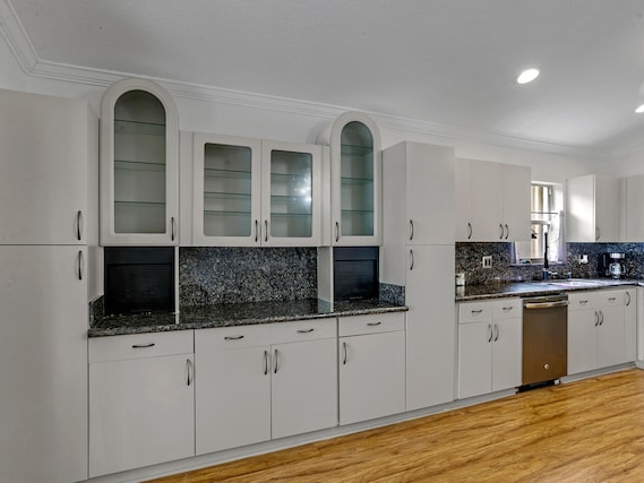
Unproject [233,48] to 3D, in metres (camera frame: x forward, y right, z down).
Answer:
(2.42, -0.59, -1.30)

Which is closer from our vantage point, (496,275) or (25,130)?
(25,130)

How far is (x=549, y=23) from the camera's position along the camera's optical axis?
245cm

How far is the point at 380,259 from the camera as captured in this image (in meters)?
3.13

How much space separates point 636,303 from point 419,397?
3.06 meters

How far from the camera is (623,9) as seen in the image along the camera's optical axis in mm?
2409

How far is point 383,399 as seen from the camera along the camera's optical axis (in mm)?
2744

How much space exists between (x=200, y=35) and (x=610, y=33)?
2.90 meters

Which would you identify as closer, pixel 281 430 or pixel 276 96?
pixel 281 430

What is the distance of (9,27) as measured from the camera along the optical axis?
199cm

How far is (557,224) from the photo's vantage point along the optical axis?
4568 millimetres

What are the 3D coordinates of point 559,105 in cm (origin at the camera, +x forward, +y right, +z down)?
(357, 236, -135)

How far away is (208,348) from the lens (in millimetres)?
2275

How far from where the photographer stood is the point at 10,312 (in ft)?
6.11

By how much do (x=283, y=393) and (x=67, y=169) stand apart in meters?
1.88

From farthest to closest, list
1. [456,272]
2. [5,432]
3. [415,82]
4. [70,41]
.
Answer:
[456,272] > [415,82] > [70,41] > [5,432]

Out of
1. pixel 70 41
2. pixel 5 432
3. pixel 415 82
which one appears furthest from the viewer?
pixel 415 82

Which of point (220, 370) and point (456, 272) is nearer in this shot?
point (220, 370)

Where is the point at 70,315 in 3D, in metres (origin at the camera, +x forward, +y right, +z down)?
(2.00, -1.39, 0.41)

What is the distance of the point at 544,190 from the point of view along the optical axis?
15.0 feet

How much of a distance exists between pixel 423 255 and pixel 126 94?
2.43 meters

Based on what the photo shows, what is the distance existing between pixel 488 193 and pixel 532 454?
230 centimetres

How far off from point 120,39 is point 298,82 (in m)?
1.22
